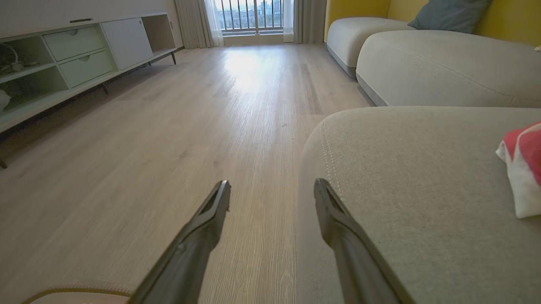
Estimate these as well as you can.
(1) Of the surface at column 499, row 269 and the surface at column 315, row 56, which one is farther from the camera?
(A) the surface at column 499, row 269
(B) the surface at column 315, row 56
Solution: B
(2) How far back from the lens is the surface at column 318, row 168?
(A) 278 millimeters
(B) 71 millimeters
(C) 140 millimeters
(D) 551 millimeters
Solution: A
(3) From this vantage point, how far off is the surface at column 461, row 176?
(A) 20 millimeters
(B) 193 millimeters
(C) 42 millimeters
(D) 90 millimeters
Solution: B
(4) Is it the surface at column 390, row 126 or the surface at column 428, row 68 that's closer to the camera?
(A) the surface at column 390, row 126
(B) the surface at column 428, row 68
Solution: A
(5) Report the depth value at the surface at column 494, row 135.
(A) 134 millimeters
(B) 73 millimeters
(C) 40 millimeters
(D) 243 millimeters
Solution: D
